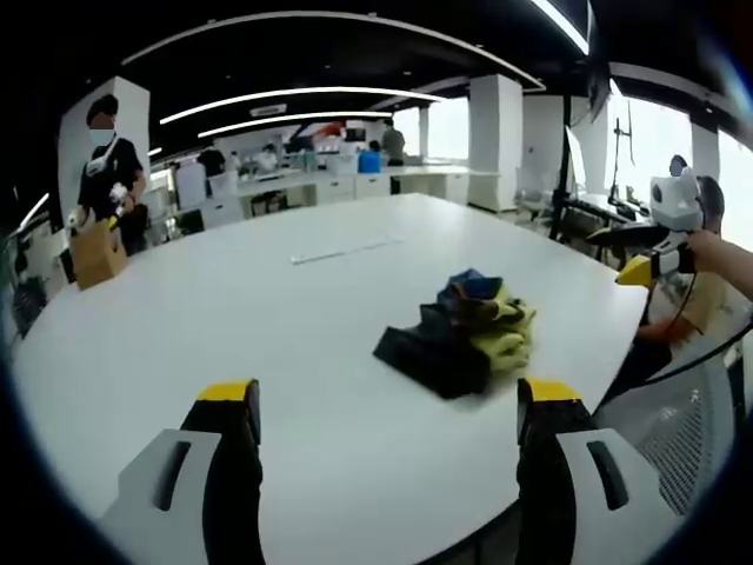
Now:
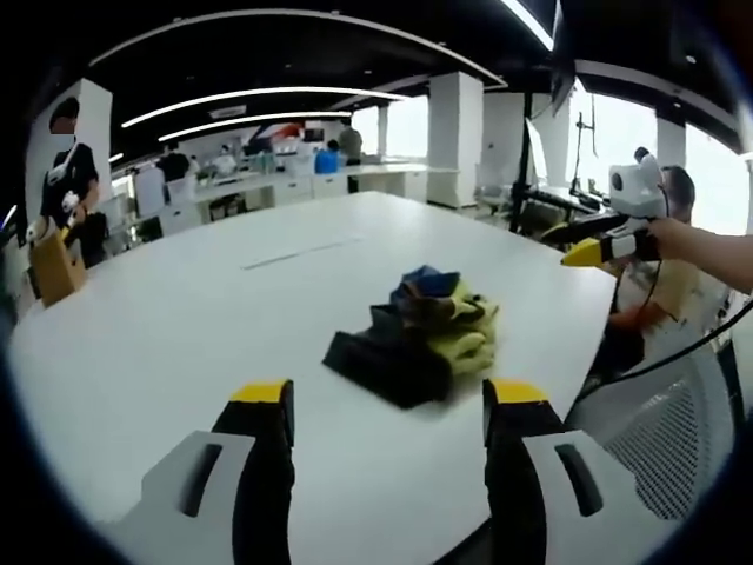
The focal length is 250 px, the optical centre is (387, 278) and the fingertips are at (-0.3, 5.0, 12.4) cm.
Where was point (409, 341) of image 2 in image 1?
[455, 338]
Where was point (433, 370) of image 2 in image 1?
[474, 365]
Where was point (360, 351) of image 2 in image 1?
[411, 346]
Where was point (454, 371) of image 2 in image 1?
[493, 367]
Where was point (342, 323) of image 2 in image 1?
[387, 319]
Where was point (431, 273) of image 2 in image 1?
[476, 277]
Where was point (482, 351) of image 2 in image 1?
[520, 351]
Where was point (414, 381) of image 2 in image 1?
[457, 375]
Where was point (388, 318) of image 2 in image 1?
[437, 316]
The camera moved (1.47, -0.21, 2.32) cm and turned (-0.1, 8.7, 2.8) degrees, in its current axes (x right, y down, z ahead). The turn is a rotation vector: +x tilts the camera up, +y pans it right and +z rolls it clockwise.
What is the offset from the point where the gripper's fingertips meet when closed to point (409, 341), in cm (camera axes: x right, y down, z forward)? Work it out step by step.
Same point in image 1: (455, 338)
Lens distortion: small
With the camera's turn undone = (455, 338) rotated by (0.1, -8.7, -2.8) degrees = (418, 333)
Shift in x = 418 - 409 = 9 px, too small to triangulate
Depth by eye ~ 25.0 cm
Right of the camera = (x - centre x) * depth / focal length = (409 - 387) * 25.0 / 250 = 2.2 cm
Down from the camera = (y - centre y) * depth / focal length = (341 - 278) * 25.0 / 250 = 6.3 cm
From the fingertips = (right, down, depth) - fingertips = (2.2, 6.3, 25.0) - (-0.3, 5.0, 12.4) = (2.5, 1.3, 12.6) cm
Would closing now pinch that exact spot? no
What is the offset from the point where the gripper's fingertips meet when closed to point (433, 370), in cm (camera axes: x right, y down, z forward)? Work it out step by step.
Same point in image 1: (474, 365)
Lens distortion: too large to triangulate
Depth by eye ~ 24.3 cm
Right of the camera ~ 4.8 cm
Down from the camera ~ 9.4 cm
From the fingertips = (right, down, depth) - fingertips = (4.8, 9.4, 24.3) - (-0.3, 5.0, 12.4) = (5.1, 4.4, 11.9) cm
Would closing now pinch that exact spot? no
